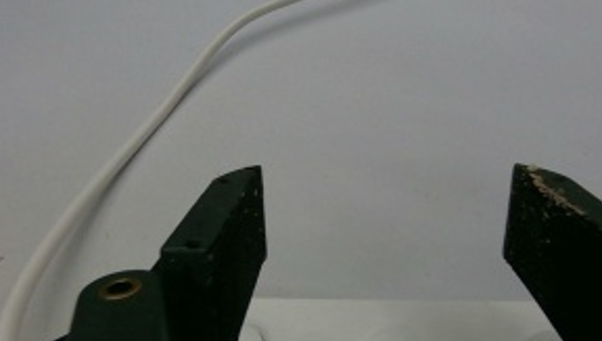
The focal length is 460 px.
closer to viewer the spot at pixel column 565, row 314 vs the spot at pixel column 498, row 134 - The spot at pixel column 565, row 314.
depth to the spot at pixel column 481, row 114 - 22 cm.
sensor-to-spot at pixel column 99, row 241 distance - 21 cm.
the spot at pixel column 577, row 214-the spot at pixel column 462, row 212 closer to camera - The spot at pixel column 577, row 214.
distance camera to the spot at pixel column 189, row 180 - 23 cm.
